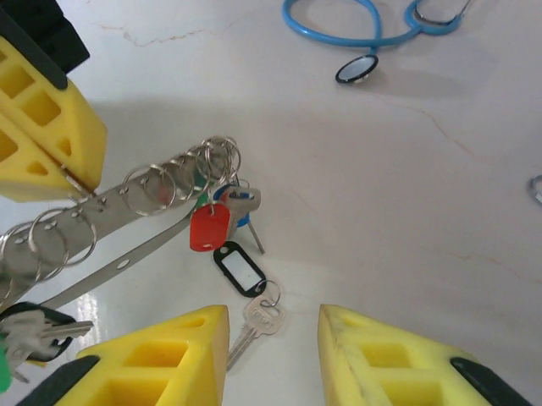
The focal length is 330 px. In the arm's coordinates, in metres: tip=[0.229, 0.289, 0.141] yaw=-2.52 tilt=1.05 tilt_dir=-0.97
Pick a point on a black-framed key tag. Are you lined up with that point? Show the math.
Black-framed key tag: pixel (238, 266)
Where the gripper would land if it went straight down: (266, 374)
Error right in the image ~ -0.021 m
Error up in the image ~ 0.069 m
Image right, in the arm's axes = (cos(yaw), sin(yaw)) = (cos(-2.52), sin(-2.52)) = (-0.813, -0.582)
Image up, in the arm's axes = (-sin(yaw), cos(yaw)) = (0.582, -0.813)
Move = error right * image right + error up * image up = -0.021 * (-0.813, -0.582) + 0.069 * (0.582, -0.813) = (0.057, -0.044) m
New position = tip + move = (0.229, 0.289) + (0.057, -0.044) = (0.286, 0.245) m
Distance to move = sqrt(0.057**2 + (-0.044)**2) = 0.072 m
Lined up (within 0.02 m)? 0.072 >= 0.02, so no
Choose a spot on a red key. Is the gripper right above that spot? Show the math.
Red key: pixel (209, 226)
Where the gripper would land if it went straight down: (266, 374)
Error right in the image ~ -0.032 m
Error up in the image ~ 0.065 m
Image right, in the arm's axes = (cos(yaw), sin(yaw)) = (cos(-2.52), sin(-2.52)) = (-0.813, -0.582)
Image up, in the arm's axes = (-sin(yaw), cos(yaw)) = (0.582, -0.813)
Move = error right * image right + error up * image up = -0.032 * (-0.813, -0.582) + 0.065 * (0.582, -0.813) = (0.064, -0.034) m
New position = tip + move = (0.229, 0.289) + (0.064, -0.034) = (0.293, 0.255) m
Distance to move = sqrt(0.064**2 + (-0.034)**2) = 0.072 m
Lined up (within 0.02 m)? 0.072 >= 0.02, so no
